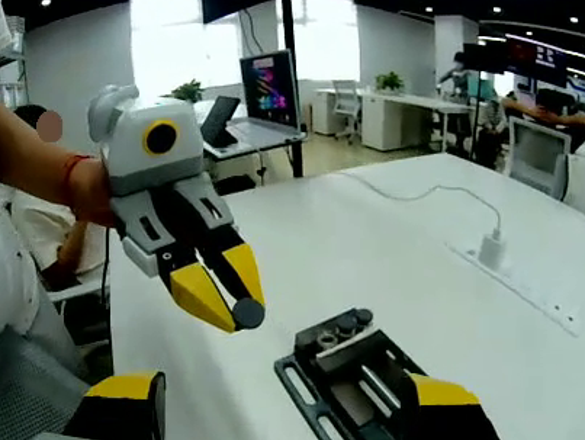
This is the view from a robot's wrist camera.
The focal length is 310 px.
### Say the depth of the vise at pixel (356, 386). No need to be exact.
Maybe 26 centimeters.

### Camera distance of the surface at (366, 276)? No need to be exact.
The depth is 46 centimeters.

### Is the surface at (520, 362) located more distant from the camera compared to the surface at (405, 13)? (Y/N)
N

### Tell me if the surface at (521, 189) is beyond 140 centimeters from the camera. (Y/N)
N

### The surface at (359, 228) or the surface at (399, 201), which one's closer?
Should be the surface at (359, 228).

